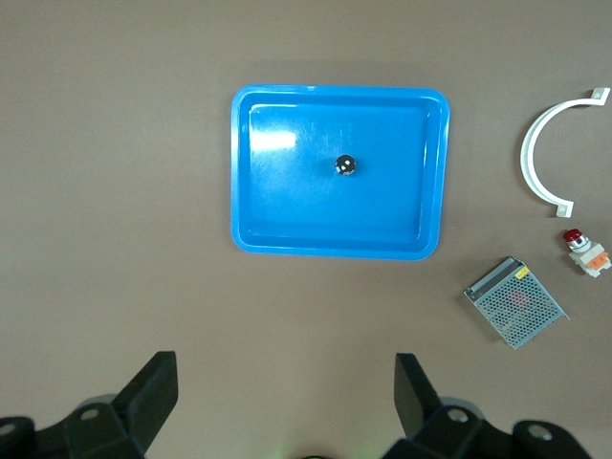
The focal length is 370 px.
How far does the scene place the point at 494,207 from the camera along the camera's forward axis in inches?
23.92

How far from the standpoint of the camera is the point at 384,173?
1.988 ft

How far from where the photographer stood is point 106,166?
0.628 m

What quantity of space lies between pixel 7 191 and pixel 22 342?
284 millimetres

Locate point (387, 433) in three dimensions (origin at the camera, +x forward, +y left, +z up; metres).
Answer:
(0.689, -0.147, -0.374)

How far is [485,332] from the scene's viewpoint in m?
0.646

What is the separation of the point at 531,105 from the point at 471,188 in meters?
0.154

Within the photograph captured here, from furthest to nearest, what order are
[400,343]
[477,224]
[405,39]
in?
[400,343] > [477,224] > [405,39]

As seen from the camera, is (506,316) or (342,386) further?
(342,386)

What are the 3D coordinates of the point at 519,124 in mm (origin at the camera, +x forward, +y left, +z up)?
(583, -334, 173)

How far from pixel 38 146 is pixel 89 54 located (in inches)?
7.11

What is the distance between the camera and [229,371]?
0.683 meters

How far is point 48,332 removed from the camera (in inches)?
27.06

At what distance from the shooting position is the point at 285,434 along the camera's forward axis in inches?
27.54

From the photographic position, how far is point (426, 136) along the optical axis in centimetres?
59.0

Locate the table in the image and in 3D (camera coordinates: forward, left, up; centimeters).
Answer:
[287, 373], at (67.8, 4.0, -25.6)

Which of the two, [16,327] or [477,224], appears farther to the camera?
[16,327]

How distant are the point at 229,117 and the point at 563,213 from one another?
0.559m
